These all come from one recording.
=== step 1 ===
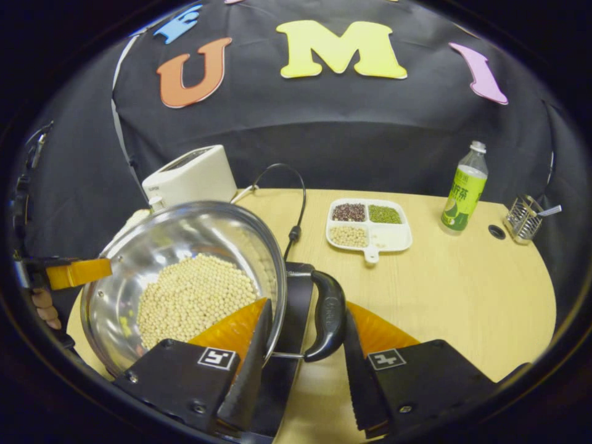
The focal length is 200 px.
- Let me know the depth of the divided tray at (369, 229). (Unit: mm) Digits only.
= 348
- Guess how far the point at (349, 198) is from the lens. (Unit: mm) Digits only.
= 466
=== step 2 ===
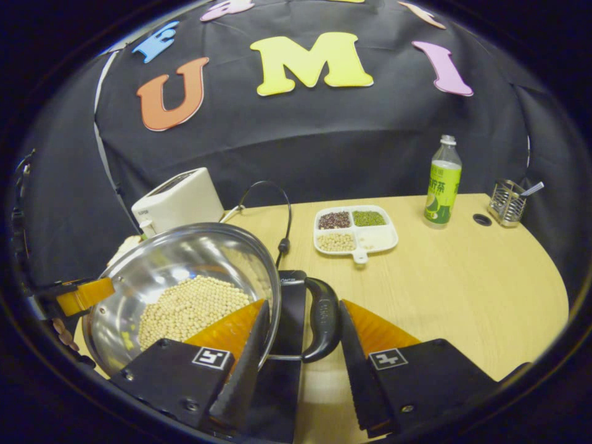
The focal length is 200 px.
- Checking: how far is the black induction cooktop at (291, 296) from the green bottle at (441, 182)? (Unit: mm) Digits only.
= 344
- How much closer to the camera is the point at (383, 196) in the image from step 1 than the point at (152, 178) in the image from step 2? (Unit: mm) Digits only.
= 146
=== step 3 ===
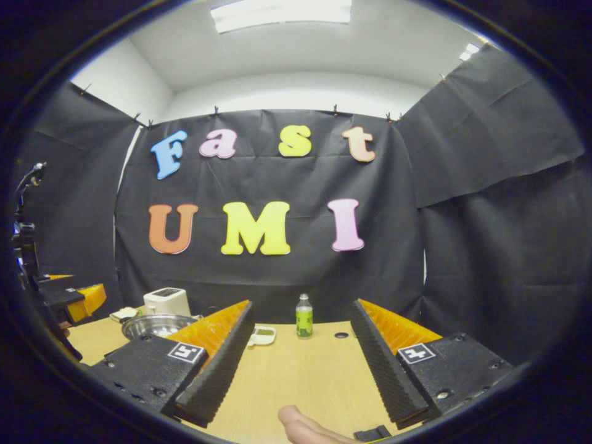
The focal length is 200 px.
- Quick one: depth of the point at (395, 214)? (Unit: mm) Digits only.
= 1006
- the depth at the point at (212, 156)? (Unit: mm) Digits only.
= 1034
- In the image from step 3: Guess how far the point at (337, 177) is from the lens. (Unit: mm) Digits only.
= 1069
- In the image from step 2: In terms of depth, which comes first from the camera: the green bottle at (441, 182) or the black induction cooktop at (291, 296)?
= black induction cooktop
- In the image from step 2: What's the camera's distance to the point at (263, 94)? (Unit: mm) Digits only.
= 479
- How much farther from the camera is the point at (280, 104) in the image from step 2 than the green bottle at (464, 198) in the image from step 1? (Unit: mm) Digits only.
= 234
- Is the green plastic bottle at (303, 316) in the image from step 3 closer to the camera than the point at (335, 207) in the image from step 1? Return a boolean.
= False
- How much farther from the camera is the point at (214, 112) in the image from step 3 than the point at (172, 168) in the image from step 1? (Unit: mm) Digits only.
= 838
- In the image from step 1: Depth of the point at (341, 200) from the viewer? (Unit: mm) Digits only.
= 438
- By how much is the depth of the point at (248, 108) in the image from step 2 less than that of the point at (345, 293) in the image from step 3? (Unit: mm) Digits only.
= 428
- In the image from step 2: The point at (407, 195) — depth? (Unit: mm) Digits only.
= 606
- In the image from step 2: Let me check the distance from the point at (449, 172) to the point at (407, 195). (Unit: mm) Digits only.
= 347
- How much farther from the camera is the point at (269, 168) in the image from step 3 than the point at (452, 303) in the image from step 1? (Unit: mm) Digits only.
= 877
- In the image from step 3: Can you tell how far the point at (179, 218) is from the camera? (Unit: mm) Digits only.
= 948
